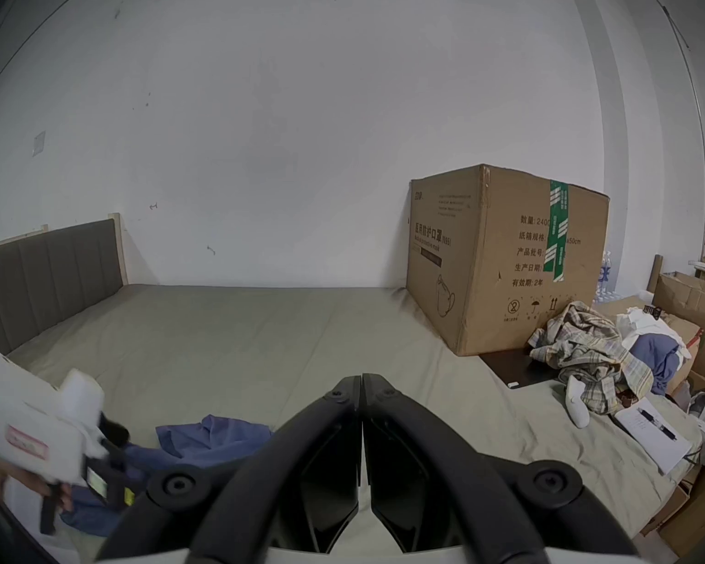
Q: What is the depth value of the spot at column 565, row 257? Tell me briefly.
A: Measured from the camera, the spot at column 565, row 257 is 58.7cm away.
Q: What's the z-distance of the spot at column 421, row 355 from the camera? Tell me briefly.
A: Along the camera's viewing axis, the spot at column 421, row 355 is 66.6cm out.
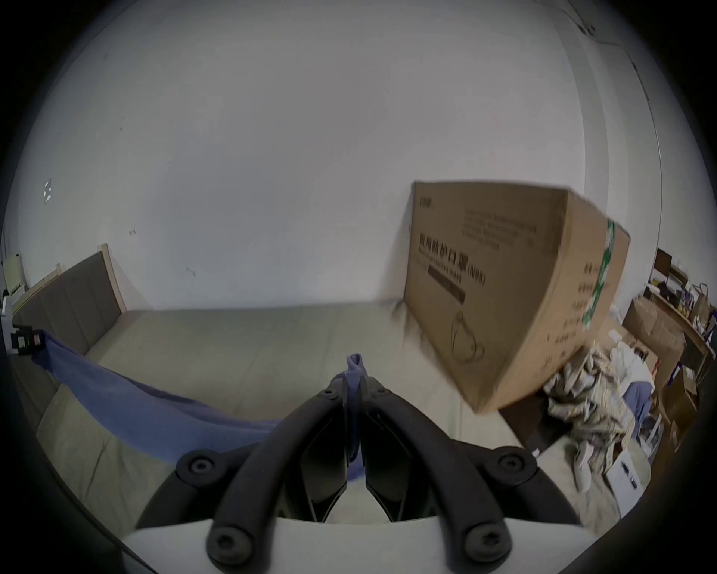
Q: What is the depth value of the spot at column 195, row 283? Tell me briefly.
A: Measured from the camera, the spot at column 195, row 283 is 74.9cm away.
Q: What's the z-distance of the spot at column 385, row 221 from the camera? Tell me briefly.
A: Along the camera's viewing axis, the spot at column 385, row 221 is 78.3cm out.
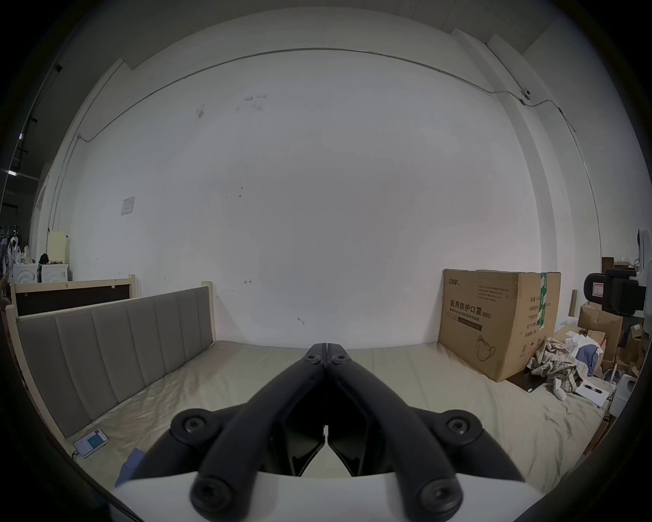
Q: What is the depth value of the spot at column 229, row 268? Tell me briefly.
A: Measured from the camera, the spot at column 229, row 268 is 112.7cm away.
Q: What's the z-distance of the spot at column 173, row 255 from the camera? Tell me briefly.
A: Along the camera's viewing axis, the spot at column 173, row 255 is 112.0cm out.
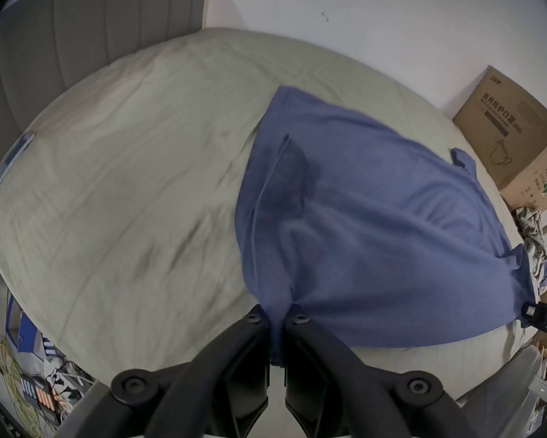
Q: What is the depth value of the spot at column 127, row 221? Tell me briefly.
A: Measured from the camera, the spot at column 127, row 221 is 13.4cm away.
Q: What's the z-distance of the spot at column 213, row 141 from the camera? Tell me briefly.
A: Along the camera's viewing axis, the spot at column 213, row 141 is 19.7cm out.
